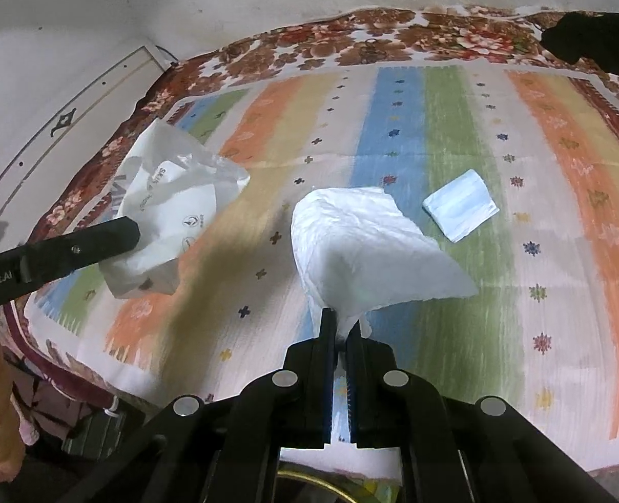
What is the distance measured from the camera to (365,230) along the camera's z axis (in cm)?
14.0

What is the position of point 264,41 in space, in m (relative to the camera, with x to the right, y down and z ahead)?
(-0.192, -0.810, 1.019)

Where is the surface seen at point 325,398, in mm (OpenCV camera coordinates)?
(4, 38, 75)

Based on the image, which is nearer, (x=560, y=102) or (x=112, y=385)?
(x=112, y=385)

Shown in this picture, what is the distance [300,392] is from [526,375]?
268 mm

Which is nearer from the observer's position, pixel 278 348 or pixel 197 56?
pixel 278 348

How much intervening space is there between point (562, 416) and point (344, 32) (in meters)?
1.150

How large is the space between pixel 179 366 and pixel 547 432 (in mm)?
403

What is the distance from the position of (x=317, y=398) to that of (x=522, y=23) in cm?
117.1

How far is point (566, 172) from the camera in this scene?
0.347 m

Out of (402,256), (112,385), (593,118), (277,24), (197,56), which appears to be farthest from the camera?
(197,56)

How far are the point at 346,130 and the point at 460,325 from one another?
411 millimetres

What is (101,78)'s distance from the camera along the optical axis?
0.955m

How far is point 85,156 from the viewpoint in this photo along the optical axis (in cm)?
91.3

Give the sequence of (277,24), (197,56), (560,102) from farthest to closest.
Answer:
(197,56) → (277,24) → (560,102)

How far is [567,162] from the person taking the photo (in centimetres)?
35.7

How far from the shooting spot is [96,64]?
92.2 cm

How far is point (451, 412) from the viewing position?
0.065m

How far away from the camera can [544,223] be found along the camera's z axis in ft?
1.038

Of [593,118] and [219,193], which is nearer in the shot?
[219,193]

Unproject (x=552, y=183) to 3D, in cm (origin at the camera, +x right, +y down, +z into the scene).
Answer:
(34.6, -9.7, 34.6)

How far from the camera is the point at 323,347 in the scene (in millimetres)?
95

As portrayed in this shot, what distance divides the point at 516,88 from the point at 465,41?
317 millimetres
